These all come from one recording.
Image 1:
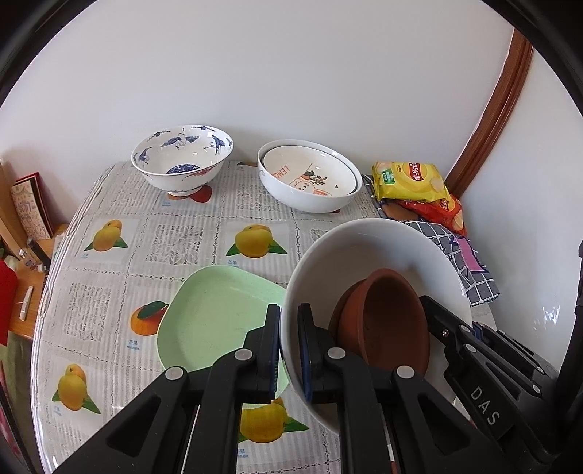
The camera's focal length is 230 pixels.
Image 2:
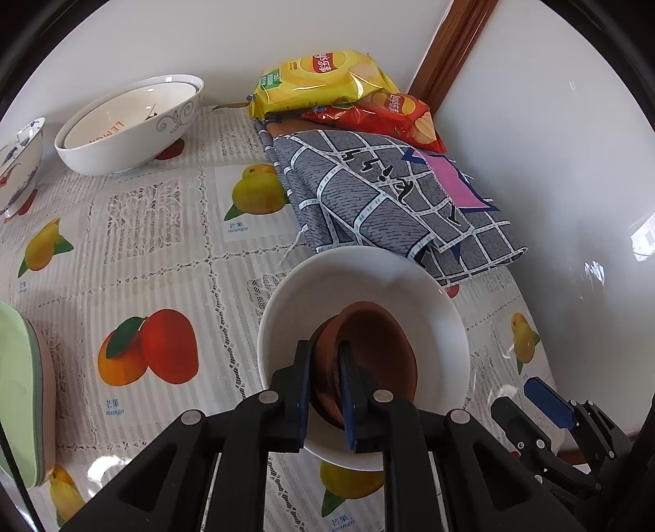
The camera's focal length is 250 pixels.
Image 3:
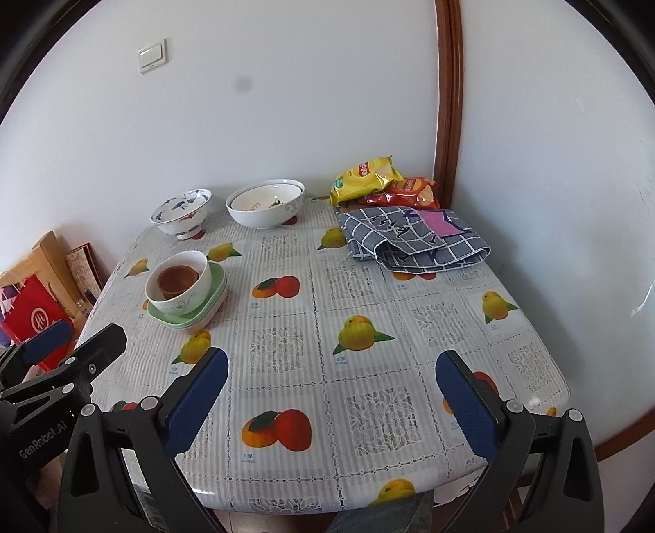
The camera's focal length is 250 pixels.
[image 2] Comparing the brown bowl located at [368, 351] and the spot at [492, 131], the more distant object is the spot at [492, 131].
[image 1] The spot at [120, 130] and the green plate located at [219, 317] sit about 0.459 m from each other.
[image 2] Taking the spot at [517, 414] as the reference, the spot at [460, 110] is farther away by 0.258 m.
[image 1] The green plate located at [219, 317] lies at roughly 0.234 m from the camera.
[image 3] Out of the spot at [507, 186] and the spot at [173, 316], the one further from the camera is the spot at [507, 186].
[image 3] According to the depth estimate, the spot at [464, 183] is 0.639 m from the camera.
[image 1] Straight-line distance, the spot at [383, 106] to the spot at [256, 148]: 0.313 m.
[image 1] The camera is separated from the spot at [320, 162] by 0.464 m.
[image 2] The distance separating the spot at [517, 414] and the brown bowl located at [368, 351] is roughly 0.109 m.
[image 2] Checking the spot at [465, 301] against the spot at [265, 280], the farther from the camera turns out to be the spot at [465, 301].
